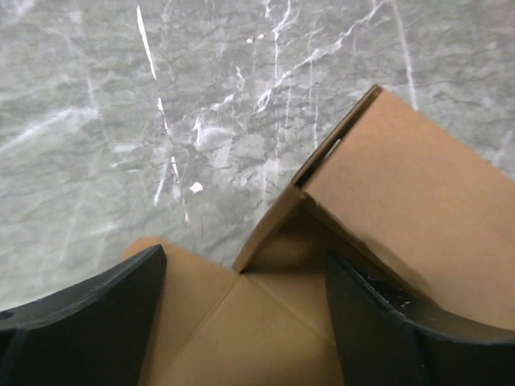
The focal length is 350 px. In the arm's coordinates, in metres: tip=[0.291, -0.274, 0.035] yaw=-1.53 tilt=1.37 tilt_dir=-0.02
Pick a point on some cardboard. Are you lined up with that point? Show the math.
Cardboard: pixel (391, 194)
Where the gripper would land, going straight down: (242, 256)
Error right in the picture ~ 0.026 m
Error up in the picture ~ -0.003 m
Picture right, in the arm's axes = (cos(yaw), sin(yaw)) = (cos(-1.53), sin(-1.53)) = (0.041, -0.999)
Picture up, in the arm's axes = (-sin(yaw), cos(yaw)) = (0.999, 0.041)
Move = error right * picture right + error up * picture up = 0.026 * (0.041, -0.999) + (-0.003) * (0.999, 0.041) = (-0.002, -0.026) m
Target = tip + move = (0.291, -0.274) + (-0.002, -0.026) = (0.289, -0.300) m
Distance to move = sqrt((-0.002)**2 + (-0.026)**2) = 0.026 m
Lined up (within 0.02 m)? 0.026 >= 0.02, so no
